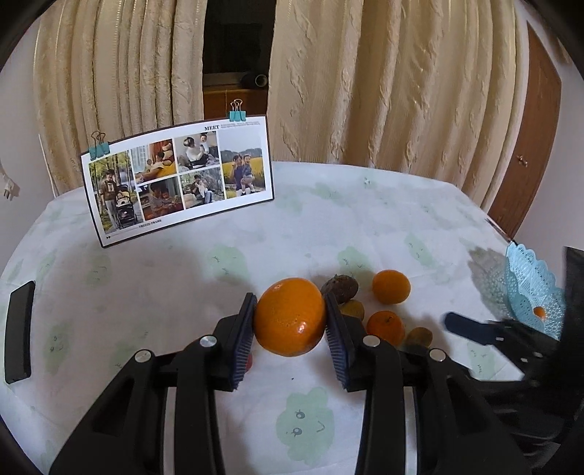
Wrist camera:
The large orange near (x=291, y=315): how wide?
33 mm
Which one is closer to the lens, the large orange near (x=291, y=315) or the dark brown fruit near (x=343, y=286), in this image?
the large orange
